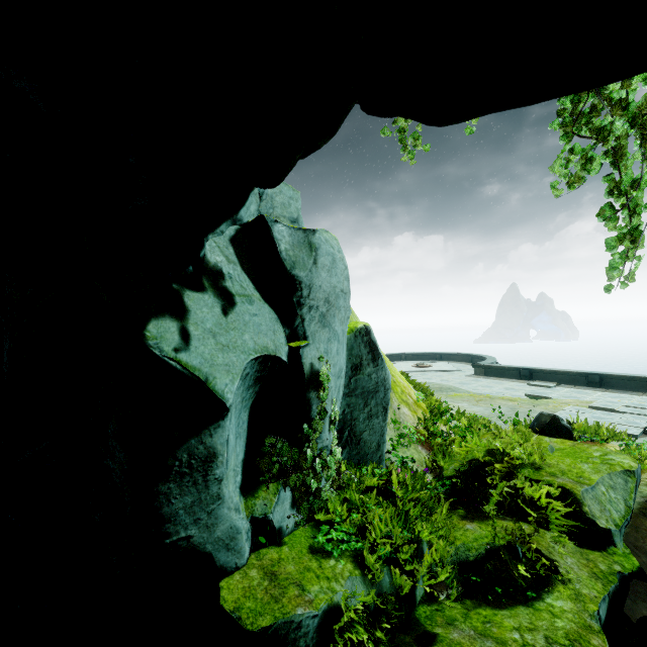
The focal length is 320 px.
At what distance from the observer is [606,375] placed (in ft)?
60.0

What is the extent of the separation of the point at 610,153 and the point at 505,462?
4.57 m

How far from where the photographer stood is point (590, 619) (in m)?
3.46

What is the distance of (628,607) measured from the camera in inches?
152

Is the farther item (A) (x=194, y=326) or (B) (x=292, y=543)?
(B) (x=292, y=543)

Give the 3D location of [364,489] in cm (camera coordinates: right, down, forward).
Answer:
(66, 269, 523)

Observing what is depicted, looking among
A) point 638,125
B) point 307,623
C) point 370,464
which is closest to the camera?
point 307,623

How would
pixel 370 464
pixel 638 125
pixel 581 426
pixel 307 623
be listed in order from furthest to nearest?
pixel 581 426 → pixel 370 464 → pixel 638 125 → pixel 307 623

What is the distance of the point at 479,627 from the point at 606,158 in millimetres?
5501

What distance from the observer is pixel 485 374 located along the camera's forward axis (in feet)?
79.0

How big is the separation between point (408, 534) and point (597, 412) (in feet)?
38.2

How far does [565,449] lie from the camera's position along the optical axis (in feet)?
19.8

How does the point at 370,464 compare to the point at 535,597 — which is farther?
the point at 370,464

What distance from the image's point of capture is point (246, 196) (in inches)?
184

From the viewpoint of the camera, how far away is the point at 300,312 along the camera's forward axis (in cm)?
469

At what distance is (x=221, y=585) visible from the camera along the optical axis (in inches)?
135

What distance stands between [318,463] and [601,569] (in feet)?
12.3

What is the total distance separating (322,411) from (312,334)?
1134 millimetres

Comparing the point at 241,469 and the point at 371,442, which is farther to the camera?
the point at 371,442

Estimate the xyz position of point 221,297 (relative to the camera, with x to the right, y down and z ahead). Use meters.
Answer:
(-1.22, -0.31, 3.89)

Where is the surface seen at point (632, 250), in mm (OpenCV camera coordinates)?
(3574, -848, 3744)

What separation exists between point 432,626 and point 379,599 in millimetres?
816

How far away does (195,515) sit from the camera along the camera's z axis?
3.38m
